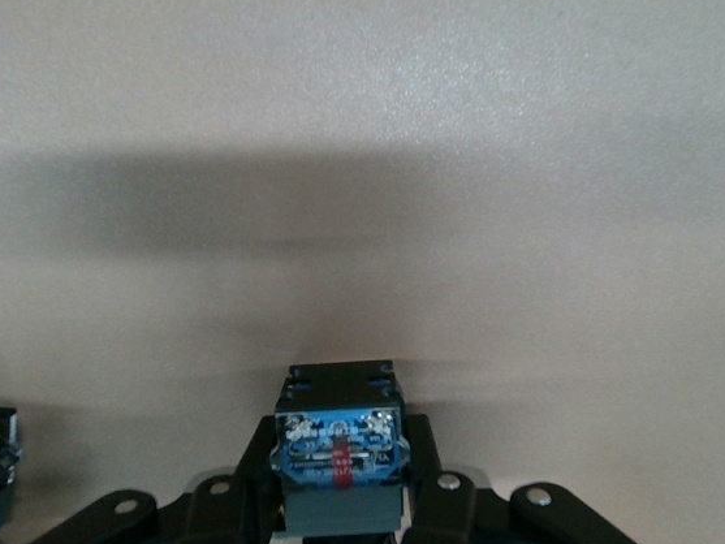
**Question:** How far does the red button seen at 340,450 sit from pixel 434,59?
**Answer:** 106 mm

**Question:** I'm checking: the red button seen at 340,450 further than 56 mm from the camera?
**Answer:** Yep

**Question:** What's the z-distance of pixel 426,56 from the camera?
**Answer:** 134 mm

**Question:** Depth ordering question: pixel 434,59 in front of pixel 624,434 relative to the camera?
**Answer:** Yep

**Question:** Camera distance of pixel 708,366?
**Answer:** 160 mm

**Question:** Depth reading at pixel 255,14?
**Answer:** 131 mm

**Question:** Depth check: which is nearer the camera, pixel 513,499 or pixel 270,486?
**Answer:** Pixel 513,499

